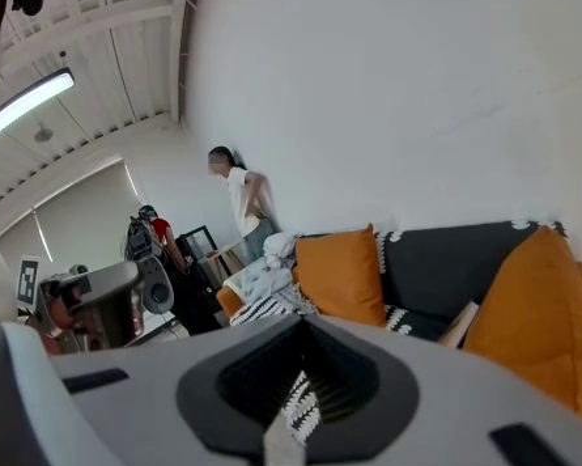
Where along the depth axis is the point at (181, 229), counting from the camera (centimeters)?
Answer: 241.1 centimeters.
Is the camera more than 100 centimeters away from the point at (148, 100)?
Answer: Yes.
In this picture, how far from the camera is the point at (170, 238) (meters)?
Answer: 1.546 meters.
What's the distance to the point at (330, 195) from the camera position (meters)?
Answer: 0.869 meters.
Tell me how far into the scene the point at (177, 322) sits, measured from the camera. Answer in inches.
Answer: 92.8 inches.
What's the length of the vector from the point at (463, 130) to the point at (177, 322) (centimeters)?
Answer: 311.1 centimeters.
